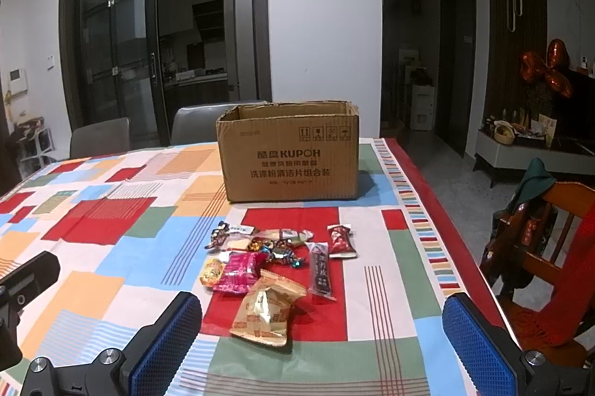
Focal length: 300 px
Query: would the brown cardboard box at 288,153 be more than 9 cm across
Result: yes
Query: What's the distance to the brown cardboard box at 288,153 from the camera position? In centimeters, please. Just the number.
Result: 46.9
